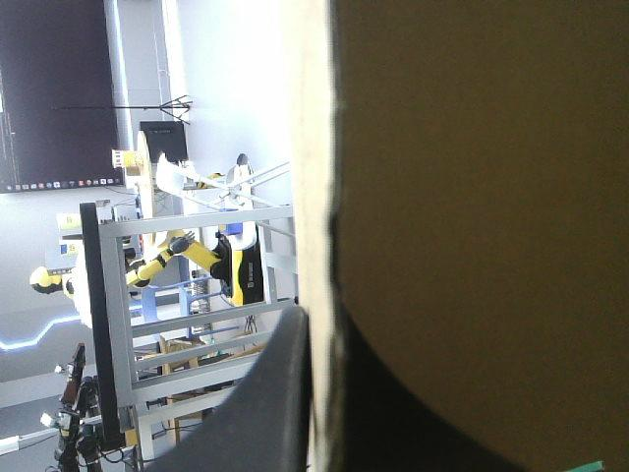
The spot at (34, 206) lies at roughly 4.3 m from the camera.
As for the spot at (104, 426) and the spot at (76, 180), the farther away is the spot at (76, 180).
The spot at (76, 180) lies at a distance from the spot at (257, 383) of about 4.9 m.
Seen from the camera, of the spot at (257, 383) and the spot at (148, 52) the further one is the spot at (148, 52).
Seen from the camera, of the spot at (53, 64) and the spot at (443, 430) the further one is the spot at (53, 64).
